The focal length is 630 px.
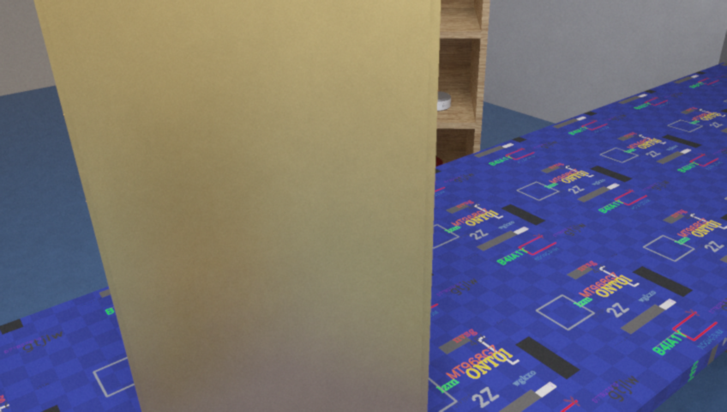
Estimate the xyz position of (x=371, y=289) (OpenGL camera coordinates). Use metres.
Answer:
(0.007, -0.067, -0.505)

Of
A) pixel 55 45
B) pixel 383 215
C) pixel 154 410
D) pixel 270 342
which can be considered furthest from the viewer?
pixel 154 410

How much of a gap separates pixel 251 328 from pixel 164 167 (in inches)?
6.12

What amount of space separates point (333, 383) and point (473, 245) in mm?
426

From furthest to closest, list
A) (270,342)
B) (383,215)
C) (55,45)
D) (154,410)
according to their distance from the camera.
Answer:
(154,410) → (270,342) → (383,215) → (55,45)

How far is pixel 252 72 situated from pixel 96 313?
0.516 metres

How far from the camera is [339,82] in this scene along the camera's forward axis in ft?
1.394

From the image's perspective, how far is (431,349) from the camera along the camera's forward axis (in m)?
0.726

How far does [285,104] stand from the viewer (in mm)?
432

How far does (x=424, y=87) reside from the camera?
1.399 ft

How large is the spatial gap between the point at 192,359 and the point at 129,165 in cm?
18.4

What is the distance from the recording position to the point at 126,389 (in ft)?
2.238

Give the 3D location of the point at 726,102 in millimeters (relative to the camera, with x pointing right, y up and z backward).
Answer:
(831, 236, -1439)

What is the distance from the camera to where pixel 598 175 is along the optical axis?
3.673ft

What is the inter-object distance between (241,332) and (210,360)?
0.138 ft

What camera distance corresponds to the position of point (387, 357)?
53.9 centimetres

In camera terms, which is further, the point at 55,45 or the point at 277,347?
the point at 277,347

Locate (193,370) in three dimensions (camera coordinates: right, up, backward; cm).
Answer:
(-14.8, -14.3, -54.6)

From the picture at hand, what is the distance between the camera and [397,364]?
21.35 inches

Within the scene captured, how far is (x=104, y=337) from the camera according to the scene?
0.759m

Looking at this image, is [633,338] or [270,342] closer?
[270,342]

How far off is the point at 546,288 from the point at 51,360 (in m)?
0.613

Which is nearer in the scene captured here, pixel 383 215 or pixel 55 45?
pixel 55 45
